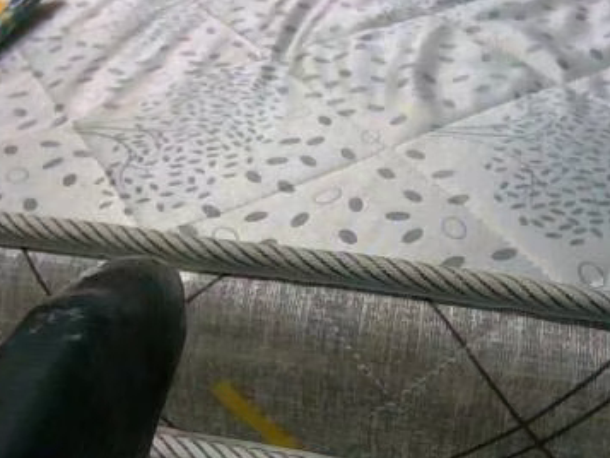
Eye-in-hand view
Prompt: Work out how far the surface at (76,228) is from the camera's viewpoint. Use inches.
Response: 10.0

Prompt: Distance of the surface at (294,342) from the lens (inches)?
Response: 9.0

Prompt: what is distance of the surface at (202,240) to the camera
Use inches.
Response: 9.6

Prompt: How far is the surface at (363,57) from me, looking through this camera (inches)?
Response: 13.6

Prompt: Determine whether the surface at (287,168) is positioned at a distance of less than 30 inches from the camera. (yes/no)
Response: Yes.

Prompt: From the camera, how far is the surface at (197,192) (inches)?
Response: 10.6

